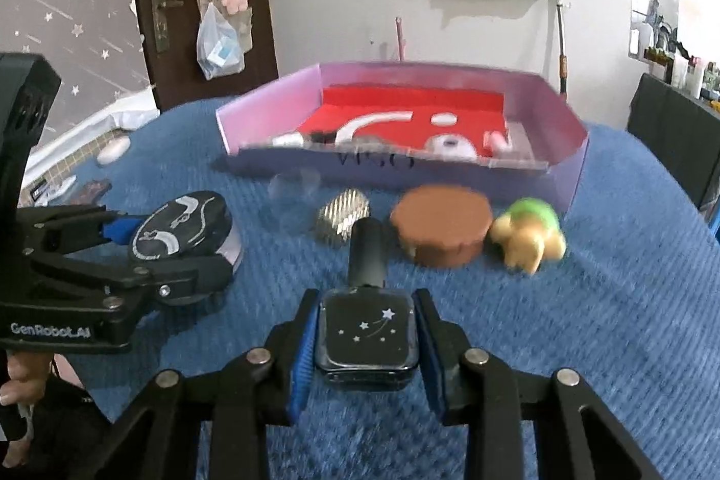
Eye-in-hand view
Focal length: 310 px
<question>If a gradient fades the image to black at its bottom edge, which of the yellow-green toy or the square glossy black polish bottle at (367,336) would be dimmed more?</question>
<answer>The square glossy black polish bottle</answer>
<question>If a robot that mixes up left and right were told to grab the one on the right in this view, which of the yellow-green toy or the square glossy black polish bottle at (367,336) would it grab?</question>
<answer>The square glossy black polish bottle</answer>
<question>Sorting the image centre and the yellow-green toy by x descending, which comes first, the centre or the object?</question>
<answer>The object</answer>
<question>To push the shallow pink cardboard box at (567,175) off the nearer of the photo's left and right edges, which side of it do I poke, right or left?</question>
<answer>Left</answer>
